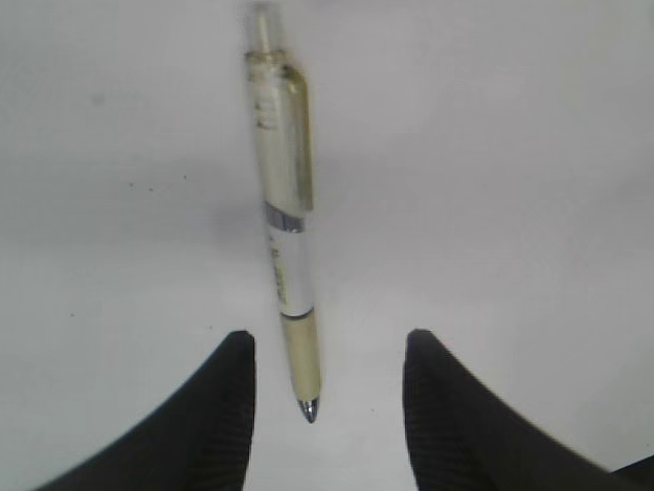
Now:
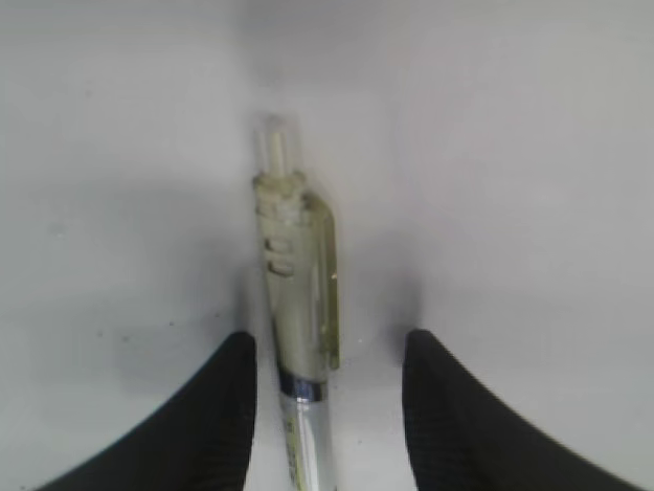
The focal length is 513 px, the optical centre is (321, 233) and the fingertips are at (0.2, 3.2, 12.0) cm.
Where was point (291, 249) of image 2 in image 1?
[274, 109]
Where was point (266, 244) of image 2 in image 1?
[255, 104]
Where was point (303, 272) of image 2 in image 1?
[284, 128]
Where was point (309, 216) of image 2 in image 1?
[288, 83]
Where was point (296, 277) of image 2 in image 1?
[278, 132]
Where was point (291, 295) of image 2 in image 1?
[275, 145]
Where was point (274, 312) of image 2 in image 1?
[262, 157]
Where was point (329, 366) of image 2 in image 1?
[305, 209]
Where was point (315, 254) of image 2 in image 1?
[293, 115]
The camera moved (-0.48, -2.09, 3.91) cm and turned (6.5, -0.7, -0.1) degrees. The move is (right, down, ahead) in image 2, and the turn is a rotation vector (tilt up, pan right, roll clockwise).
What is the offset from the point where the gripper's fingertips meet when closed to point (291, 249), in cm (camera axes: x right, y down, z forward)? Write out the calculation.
In image 1: (274, 109)
Lens distortion: small
Corrected for the turn = (274, 109) rotated by (-6.5, 0.7, 0.1) degrees = (281, 169)
Shift in y = 169 − 249 = -80 px
Pixels from centre = 169 − 233 = -64 px
Depth = (focal length × move down − pixels from centre × move ahead) / shift = (513 × (-2.09) − (-64) × 3.91) / (-80) = (-1072.17 − (-250.24)) / (-80) = -821.93 / (-80) = 10.3 cm
Right of the camera = (x − centre x) × depth / focal length = (291 − 321) × 10.3 / 513 = -0.6 cm
Down from the camera = (y − centre y) × depth / focal length = (249 − 233) × 10.3 / 513 = 0.3 cm
Offset = (right, down, depth) − fingertips = (-0.6, 0.3, 10.3) − (0.2, 3.2, 12.0) = (-0.8, -2.9, -1.7) cm
Would the fingertips close on that exact spot? no
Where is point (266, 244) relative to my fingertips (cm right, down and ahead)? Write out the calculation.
In image 1: (255, 104)
Lens distortion: small
Corrected for the turn = (255, 104) rotated by (-6.5, 0.7, 0.1) degrees = (263, 164)
Shift in y = 164 − 244 = -80 px
Pixels from centre = 164 − 233 = -69 px
Depth = (focal length × move down − pixels from centre × move ahead) / shift = (513 × (-2.09) − (-69) × 3.91) / (-80) = (-1072.17 − (-269.79)) / (-80) = -802.38 / (-80) = 10.0 cm
Right of the camera = (x − centre x) × depth / focal length = (266 − 321) × 10.0 / 513 = -1.1 cm
Down from the camera = (y − centre y) × depth / focal length = (244 − 233) × 10.0 / 513 = 0.2 cm
Offset = (right, down, depth) − fingertips = (-1.1, 0.2, 10.0) − (0.2, 3.2, 12.0) = (-1.3, -3.0, -2.0) cm
Would the fingertips close on that exact spot? no
